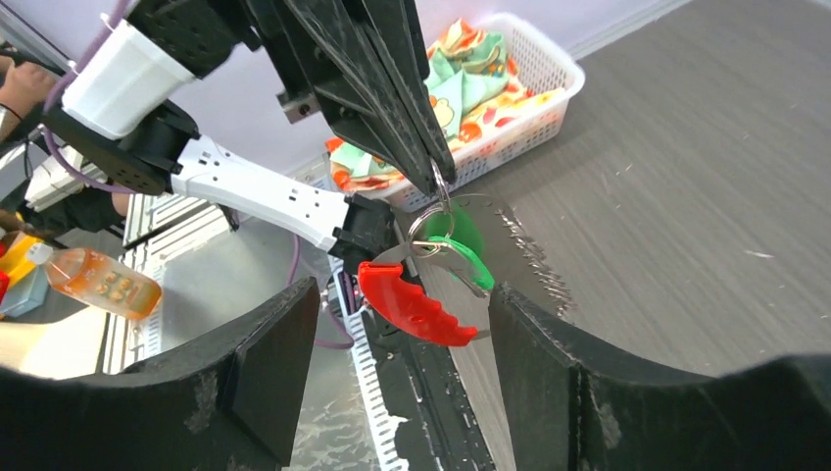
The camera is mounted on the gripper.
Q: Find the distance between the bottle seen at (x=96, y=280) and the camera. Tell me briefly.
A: The bottle seen at (x=96, y=280) appears at a camera distance of 26.4 inches.
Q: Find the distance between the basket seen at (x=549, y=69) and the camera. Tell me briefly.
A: The basket seen at (x=549, y=69) appears at a camera distance of 24.9 inches.
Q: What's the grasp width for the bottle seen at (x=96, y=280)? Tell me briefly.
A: For the bottle seen at (x=96, y=280), the width is 3.1 inches.
